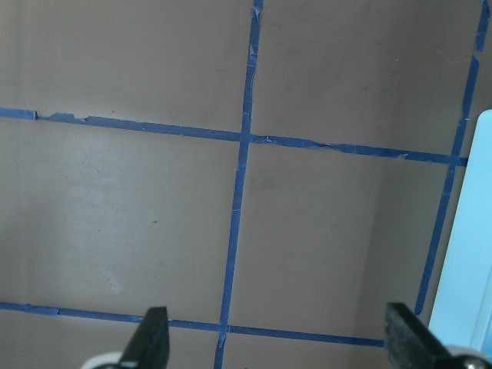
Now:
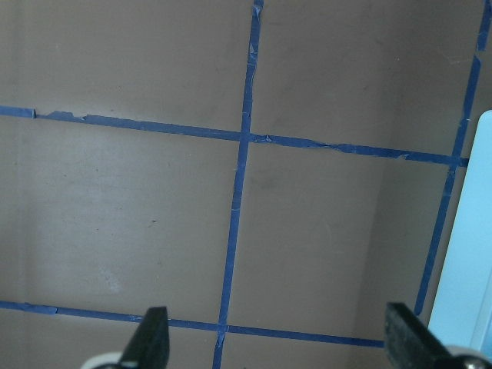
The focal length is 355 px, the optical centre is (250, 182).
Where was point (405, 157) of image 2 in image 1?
[404, 157]
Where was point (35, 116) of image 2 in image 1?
[37, 118]
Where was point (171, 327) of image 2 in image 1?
[171, 328]
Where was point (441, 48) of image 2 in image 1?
[440, 49]
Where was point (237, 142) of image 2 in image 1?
[238, 143]
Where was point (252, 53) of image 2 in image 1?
[252, 54]
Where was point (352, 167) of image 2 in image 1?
[352, 167]
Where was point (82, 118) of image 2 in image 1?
[83, 120]
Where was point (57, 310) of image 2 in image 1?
[58, 311]
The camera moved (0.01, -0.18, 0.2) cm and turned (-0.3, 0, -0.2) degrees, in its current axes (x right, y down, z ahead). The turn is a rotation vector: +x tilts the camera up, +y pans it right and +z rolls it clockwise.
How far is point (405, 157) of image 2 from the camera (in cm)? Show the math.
In image 1: (404, 157)
Lens distortion: small
Without the rotation = (404, 157) rotated by (0.3, 0, 0.2) degrees = (404, 156)
Parallax in x = 404 − 405 = -1 px, too small to triangulate
Depth ≈ 40.0 cm
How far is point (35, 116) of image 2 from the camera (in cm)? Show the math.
In image 1: (37, 118)
Lens distortion: small
Without the rotation = (37, 118) rotated by (0.3, 0, 0.2) degrees = (37, 115)
Parallax in x = 37 − 35 = 2 px, too small to triangulate
Depth ≈ 39.2 cm
